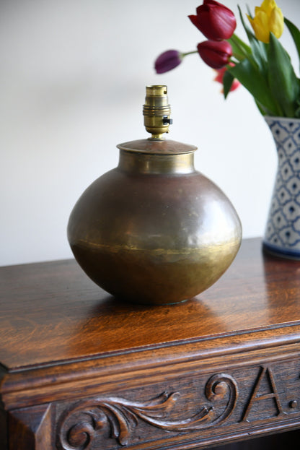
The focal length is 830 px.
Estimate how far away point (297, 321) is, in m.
0.95
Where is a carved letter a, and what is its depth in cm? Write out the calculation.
Location: (265, 396)
Opposite edges: (248, 421), (271, 370)
Size in the image = sqrt((271 - 248)^2 + (421 - 370)^2) = 56 px
Real size: about 6.3 cm
Depth = focal length * real size / size in the image = 830 * 6.3 / 56 = 93.4 cm
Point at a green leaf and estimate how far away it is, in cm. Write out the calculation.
Location: (255, 85)
Opposite edges: (238, 63), (279, 115)
Size in the image = sqrt((279 - 238)^2 + (115 - 63)^2) = 66 px
Real size: about 9.1 cm
Depth = focal length * real size / size in the image = 830 * 9.1 / 66 = 114.4 cm
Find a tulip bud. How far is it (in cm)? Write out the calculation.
Location: (215, 53)
Opposite edges: (197, 48), (231, 56)
Size in the image = sqrt((231 - 197)^2 + (56 - 48)^2) = 35 px
Real size: about 4.8 cm
Depth = focal length * real size / size in the image = 830 * 4.8 / 35 = 113.8 cm
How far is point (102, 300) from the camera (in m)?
1.00
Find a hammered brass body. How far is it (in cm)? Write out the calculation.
Location: (154, 226)
Opposite edges: (71, 216), (241, 236)
Size in the image = sqrt((241 - 71)^2 + (236 - 216)^2) = 171 px
Real size: about 19.5 cm
Depth = focal length * real size / size in the image = 830 * 19.5 / 171 = 94.6 cm
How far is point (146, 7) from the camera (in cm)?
121.7
